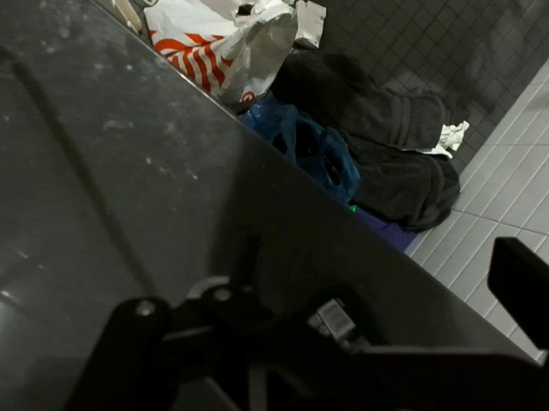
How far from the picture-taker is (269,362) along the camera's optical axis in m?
0.089

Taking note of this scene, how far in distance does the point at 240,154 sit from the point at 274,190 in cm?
2.8

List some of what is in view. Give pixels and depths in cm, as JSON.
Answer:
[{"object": "blue bag", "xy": [305, 143], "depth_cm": 94.3}, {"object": "white-and-red bag", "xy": [219, 54], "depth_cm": 92.9}]

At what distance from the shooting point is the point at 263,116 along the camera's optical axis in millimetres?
1063

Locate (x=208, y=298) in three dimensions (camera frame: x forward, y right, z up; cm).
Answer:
(11.3, -1.8, -2.5)

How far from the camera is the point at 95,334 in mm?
243

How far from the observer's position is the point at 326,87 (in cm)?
111.4

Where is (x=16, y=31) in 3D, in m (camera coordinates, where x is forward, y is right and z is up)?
(0.215, -0.127, 0.086)

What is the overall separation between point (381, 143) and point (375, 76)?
219 mm

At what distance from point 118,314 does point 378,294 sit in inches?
7.35

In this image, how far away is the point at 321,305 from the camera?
256 millimetres

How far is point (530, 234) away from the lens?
861 millimetres

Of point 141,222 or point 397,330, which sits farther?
point 397,330

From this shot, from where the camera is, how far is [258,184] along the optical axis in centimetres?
24.0

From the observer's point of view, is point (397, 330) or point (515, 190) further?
point (515, 190)

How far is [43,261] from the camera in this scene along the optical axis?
0.233 m

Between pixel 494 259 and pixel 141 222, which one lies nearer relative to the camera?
pixel 494 259

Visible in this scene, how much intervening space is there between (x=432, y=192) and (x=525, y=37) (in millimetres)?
589
